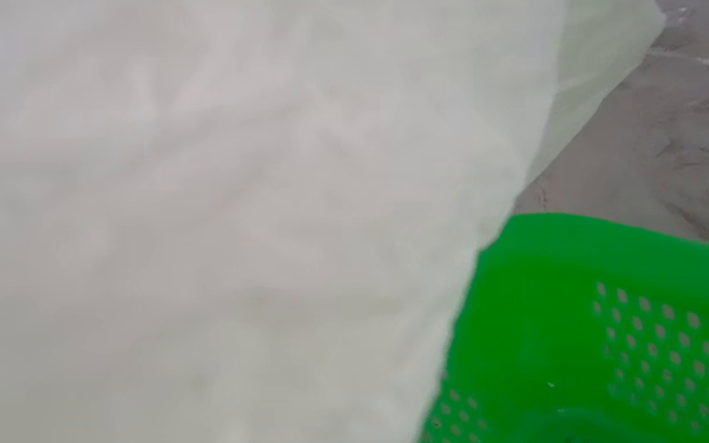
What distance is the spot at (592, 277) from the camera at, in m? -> 0.235 m
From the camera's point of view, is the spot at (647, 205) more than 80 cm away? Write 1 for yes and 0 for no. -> 0
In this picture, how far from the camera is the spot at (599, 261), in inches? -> 9.1 in
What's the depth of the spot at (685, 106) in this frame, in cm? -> 36.5 cm
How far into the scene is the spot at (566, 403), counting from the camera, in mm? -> 287 mm
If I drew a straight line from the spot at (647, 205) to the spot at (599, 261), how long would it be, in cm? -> 12.9 cm
